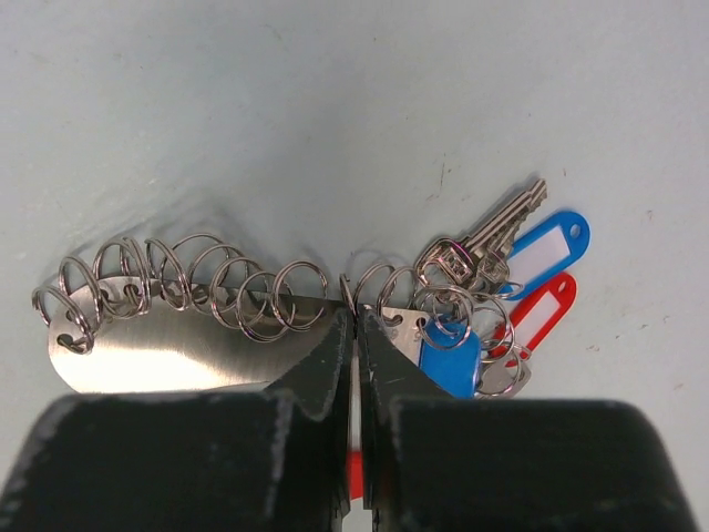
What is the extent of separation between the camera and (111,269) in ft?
0.428

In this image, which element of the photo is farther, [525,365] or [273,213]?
[525,365]

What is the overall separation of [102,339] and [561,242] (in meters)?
0.176

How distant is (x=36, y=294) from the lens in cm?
12.5

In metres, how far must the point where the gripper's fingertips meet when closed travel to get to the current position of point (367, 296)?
0.015

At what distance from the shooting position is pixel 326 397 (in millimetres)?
76

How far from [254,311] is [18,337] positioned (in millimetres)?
70

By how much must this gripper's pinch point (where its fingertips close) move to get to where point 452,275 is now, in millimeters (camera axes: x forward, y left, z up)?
(18, -37, 14)

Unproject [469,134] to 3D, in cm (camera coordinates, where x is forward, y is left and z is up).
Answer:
(16.0, -4.1, 5.0)

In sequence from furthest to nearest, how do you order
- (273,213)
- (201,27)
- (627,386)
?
(627,386) → (273,213) → (201,27)

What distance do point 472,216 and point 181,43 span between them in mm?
115

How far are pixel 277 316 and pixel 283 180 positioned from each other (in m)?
0.046

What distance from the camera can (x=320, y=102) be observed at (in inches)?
5.50

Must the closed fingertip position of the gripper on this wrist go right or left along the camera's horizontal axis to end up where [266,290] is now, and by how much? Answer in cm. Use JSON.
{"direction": "left", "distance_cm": 3.0}

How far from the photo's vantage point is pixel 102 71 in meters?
0.119

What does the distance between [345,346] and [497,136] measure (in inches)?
4.15

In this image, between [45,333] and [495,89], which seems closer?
[45,333]

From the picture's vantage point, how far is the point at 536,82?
16.3 cm

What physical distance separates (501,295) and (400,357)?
0.092 m

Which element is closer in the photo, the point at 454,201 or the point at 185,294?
the point at 185,294

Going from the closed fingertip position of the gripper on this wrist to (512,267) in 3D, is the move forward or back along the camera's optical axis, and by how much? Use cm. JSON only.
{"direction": "forward", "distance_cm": 3.3}

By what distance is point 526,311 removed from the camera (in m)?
0.183

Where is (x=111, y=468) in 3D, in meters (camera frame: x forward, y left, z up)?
(0.031, 0.018, -0.014)

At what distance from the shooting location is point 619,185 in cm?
19.0

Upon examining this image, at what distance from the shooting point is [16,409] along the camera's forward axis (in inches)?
5.32

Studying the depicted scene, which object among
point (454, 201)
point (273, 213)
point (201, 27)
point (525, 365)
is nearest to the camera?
point (201, 27)

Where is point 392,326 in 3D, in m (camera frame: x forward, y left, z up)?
(0.165, -0.013, -0.022)
